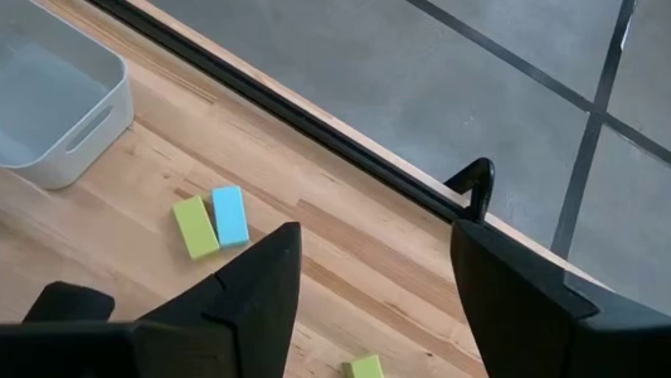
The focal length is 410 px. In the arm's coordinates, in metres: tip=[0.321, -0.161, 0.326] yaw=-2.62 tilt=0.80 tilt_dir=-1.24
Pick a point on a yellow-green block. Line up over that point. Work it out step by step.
Yellow-green block: pixel (188, 209)
Where the gripper would land: (288, 319)
Offset right in the picture ≈ -0.111 m
Offset up in the picture ≈ 0.103 m
Picture right, in the arm's axes = (cos(yaw), sin(yaw)) = (cos(-2.62), sin(-2.62)) = (-0.867, -0.498)
Picture up, in the arm's axes = (-sin(yaw), cos(yaw)) = (0.498, -0.867)
Move = offset right × picture right + offset up × picture up = -0.111 × (-0.867, -0.498) + 0.103 × (0.498, -0.867) = (0.148, -0.034) m
Goal = tip + move = (0.321, -0.161) + (0.148, -0.034) = (0.469, -0.195) m
Distance to move = √(0.148² + (-0.034)²) = 0.152 m
Already lined up (within 0.02 m)? 0.152 ≥ 0.02, so no
